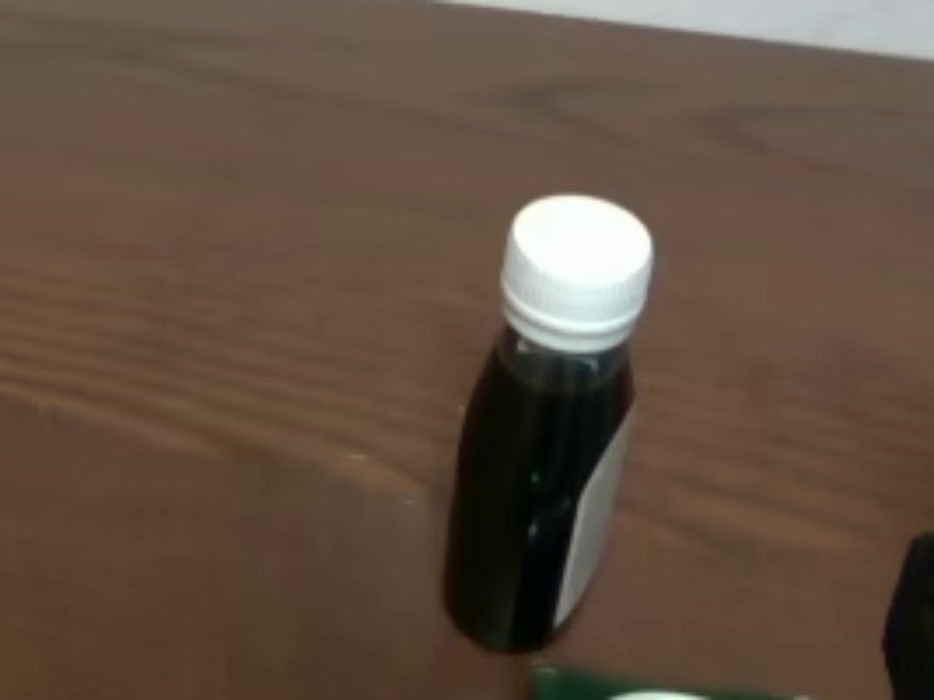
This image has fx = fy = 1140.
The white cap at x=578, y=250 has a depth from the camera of 23cm.
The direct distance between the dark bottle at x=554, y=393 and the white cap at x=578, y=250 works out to 3cm.
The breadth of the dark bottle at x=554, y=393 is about 3cm.
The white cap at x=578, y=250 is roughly 3cm across.
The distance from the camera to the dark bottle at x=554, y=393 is 24cm.
